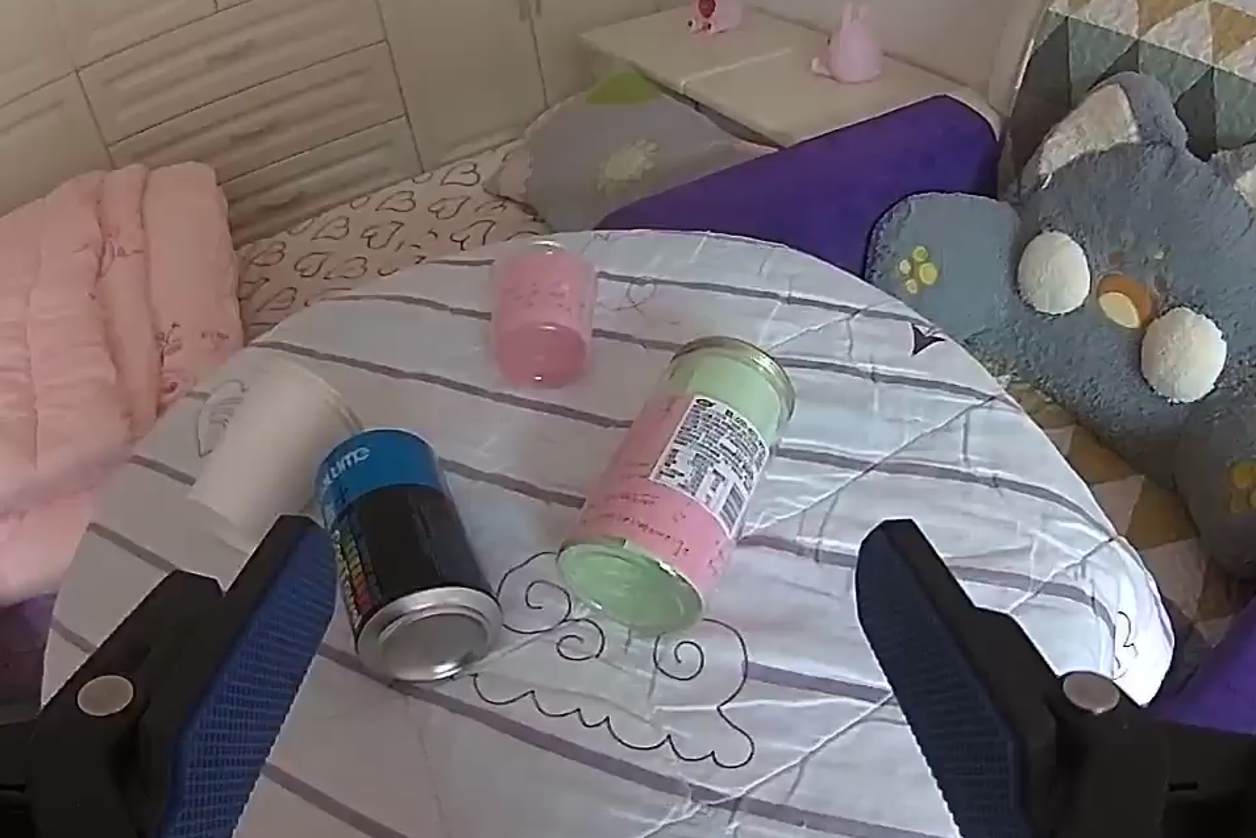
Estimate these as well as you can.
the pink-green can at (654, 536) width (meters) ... 0.063
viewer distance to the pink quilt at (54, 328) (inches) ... 39.3
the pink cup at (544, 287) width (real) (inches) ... 2.3
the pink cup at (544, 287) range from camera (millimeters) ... 483
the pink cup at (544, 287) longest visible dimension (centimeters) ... 9.1
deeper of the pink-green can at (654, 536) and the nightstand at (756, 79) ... nightstand
